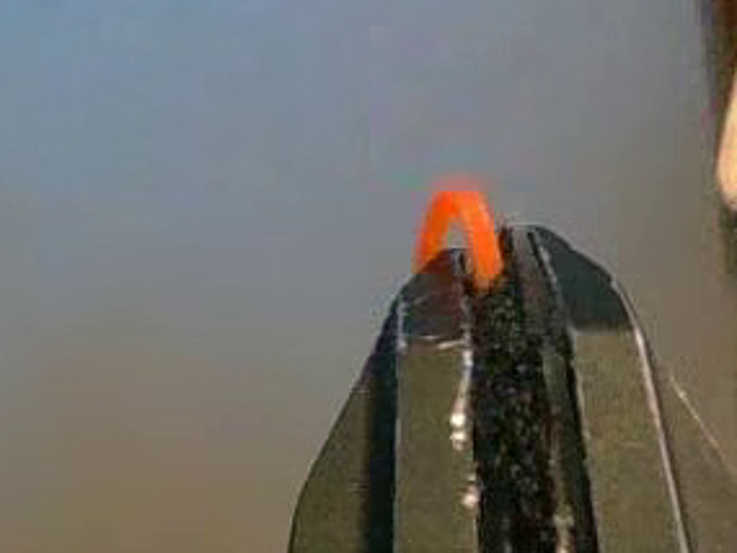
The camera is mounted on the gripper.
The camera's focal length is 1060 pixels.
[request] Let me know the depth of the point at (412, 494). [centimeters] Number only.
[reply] 7.4
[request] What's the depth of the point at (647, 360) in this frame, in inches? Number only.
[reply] 3.3
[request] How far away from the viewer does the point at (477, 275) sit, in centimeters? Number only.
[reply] 9.5
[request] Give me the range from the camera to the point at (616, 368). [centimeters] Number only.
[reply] 8.2
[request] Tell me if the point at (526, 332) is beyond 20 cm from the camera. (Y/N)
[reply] N
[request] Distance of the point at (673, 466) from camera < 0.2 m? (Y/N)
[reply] Y
